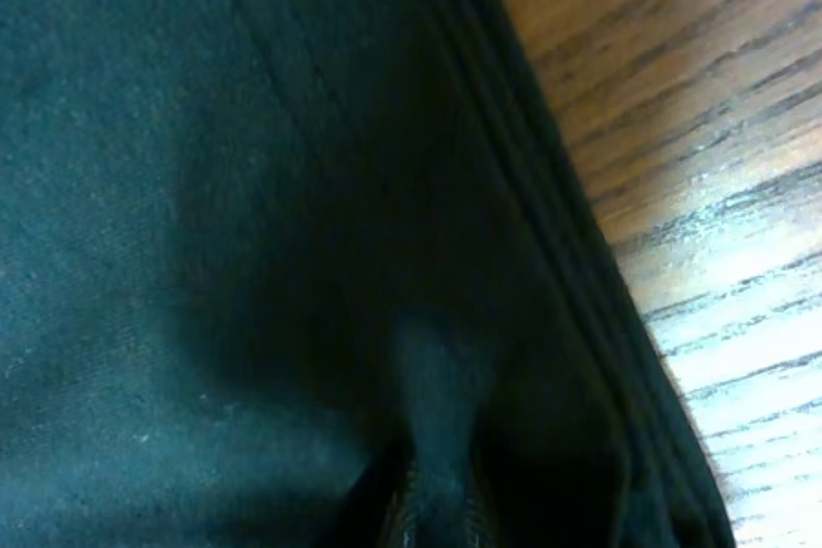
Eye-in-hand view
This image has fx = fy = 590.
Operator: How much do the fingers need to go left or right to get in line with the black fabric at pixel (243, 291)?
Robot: It's 1 inch left.
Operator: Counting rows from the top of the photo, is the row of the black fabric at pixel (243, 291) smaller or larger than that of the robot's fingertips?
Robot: The row number is smaller for the black fabric at pixel (243, 291).
